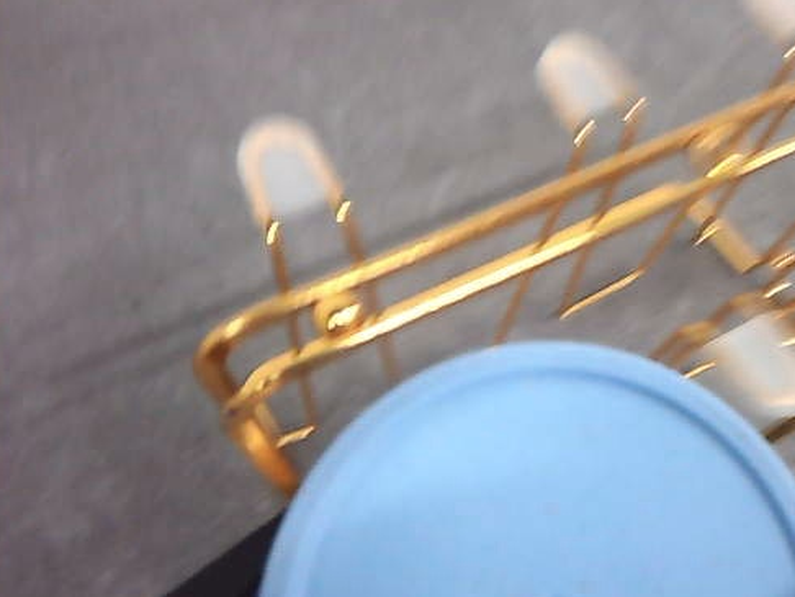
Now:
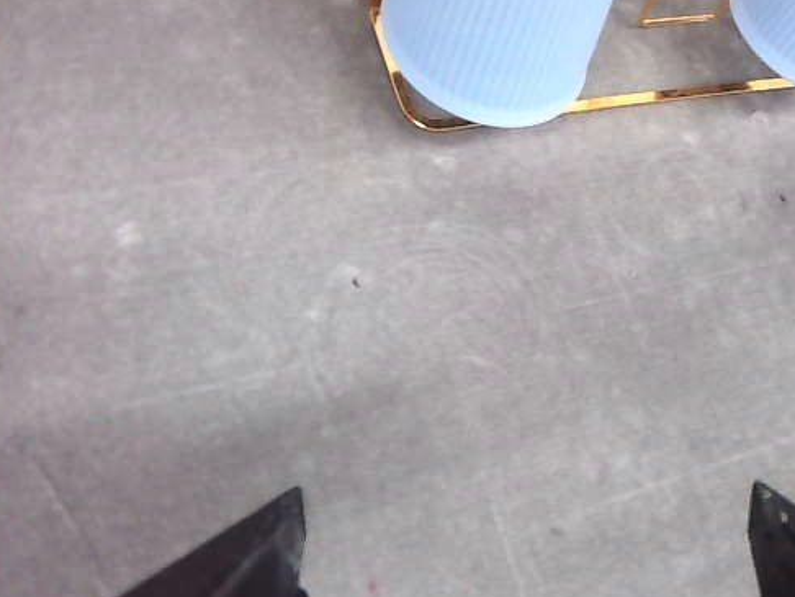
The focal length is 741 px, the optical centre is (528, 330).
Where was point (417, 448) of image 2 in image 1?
out of view
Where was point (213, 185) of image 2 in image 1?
out of view
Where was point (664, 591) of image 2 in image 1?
out of view
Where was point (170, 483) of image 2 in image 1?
out of view
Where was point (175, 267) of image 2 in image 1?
out of view
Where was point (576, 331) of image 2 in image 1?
out of view
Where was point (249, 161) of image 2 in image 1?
out of view
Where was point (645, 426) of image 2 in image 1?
out of view
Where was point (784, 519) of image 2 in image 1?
on the gripper
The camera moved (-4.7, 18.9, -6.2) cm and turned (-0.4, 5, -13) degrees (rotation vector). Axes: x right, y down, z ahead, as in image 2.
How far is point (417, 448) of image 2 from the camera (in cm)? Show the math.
Match in image 1: out of view, so can't triangulate
Depth ≈ 27.4 cm
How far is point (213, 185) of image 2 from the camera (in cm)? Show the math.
Match in image 1: out of view, so can't triangulate
Depth ≈ 28.6 cm
